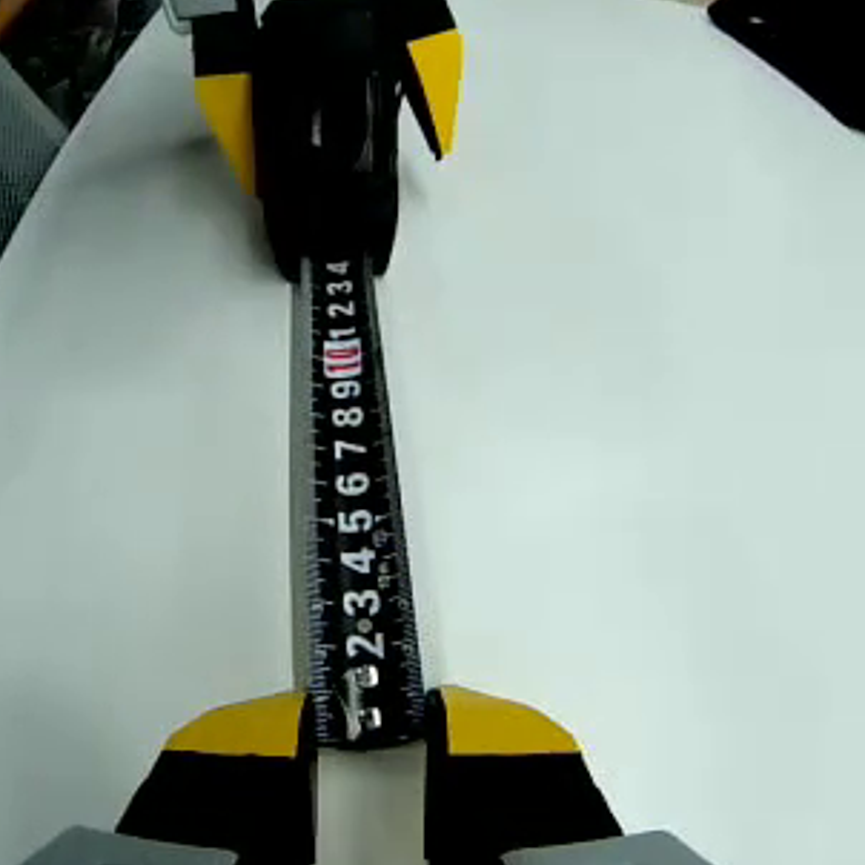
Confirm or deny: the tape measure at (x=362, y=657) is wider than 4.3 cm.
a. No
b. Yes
a.
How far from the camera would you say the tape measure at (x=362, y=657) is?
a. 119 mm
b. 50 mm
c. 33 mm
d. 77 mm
a.
